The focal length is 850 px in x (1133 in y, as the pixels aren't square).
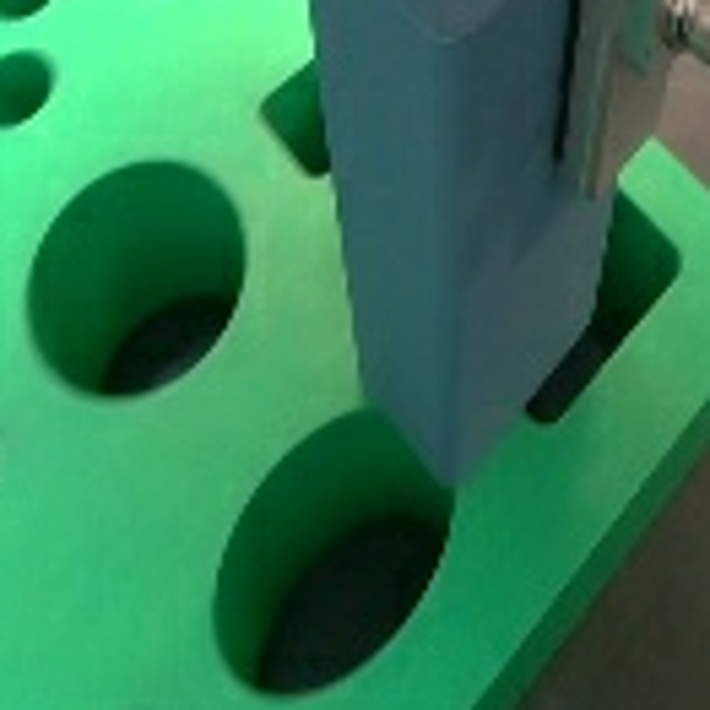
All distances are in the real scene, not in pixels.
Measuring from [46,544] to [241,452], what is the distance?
0.042 meters

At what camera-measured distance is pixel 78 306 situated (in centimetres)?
24.0

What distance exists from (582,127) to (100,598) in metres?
0.121

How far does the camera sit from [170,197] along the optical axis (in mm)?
236

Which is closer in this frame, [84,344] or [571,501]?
[571,501]

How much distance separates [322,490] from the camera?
0.692 ft

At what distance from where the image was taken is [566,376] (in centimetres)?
24.2

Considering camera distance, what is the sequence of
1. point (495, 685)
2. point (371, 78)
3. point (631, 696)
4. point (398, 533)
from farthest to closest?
point (398, 533), point (631, 696), point (495, 685), point (371, 78)

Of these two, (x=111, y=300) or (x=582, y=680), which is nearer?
(x=582, y=680)

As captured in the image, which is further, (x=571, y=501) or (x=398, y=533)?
(x=398, y=533)

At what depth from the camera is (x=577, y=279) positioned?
17.1 centimetres

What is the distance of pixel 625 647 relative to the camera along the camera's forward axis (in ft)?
0.710

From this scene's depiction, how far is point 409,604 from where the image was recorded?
0.741 ft

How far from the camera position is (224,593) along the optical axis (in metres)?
0.189

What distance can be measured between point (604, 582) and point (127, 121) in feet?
0.509

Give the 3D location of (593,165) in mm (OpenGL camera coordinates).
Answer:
(38, 22, -129)

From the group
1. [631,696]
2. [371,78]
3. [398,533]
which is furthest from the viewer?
[398,533]

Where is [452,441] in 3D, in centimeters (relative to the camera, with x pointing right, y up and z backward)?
(1.9, -1.3, -16.9)

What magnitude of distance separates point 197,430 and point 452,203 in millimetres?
93

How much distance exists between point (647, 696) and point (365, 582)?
74 millimetres

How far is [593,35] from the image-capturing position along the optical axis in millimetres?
114

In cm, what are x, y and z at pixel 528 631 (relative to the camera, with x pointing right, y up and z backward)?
(3.5, -4.1, -17.2)

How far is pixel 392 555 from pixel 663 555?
0.237 feet
